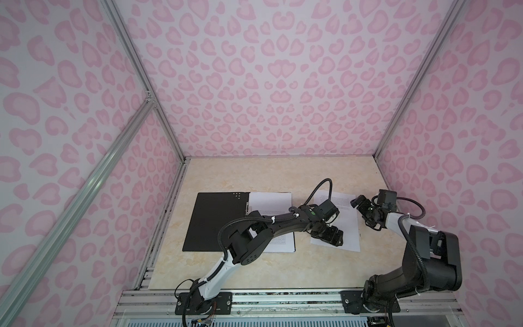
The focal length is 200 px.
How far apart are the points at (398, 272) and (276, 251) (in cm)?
45.9
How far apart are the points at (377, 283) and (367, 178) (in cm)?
62.1
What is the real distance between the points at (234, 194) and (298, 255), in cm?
43.5
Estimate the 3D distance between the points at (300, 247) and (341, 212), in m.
0.273
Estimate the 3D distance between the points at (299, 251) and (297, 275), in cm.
9.3
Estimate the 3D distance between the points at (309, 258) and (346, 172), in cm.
54.2
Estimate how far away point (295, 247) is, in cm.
88.1
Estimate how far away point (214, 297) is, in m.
0.647
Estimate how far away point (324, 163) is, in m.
1.203
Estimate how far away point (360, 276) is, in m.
0.816
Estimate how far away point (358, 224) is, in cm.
95.0
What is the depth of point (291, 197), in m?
1.036
